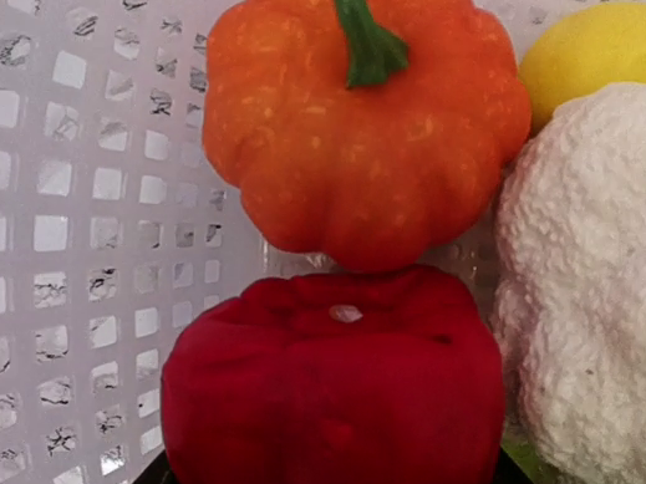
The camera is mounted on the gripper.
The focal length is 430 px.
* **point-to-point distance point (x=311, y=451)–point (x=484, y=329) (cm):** 3.9
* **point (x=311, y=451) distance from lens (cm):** 6.0
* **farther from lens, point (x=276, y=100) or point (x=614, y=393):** point (x=276, y=100)
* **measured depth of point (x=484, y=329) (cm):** 7.7
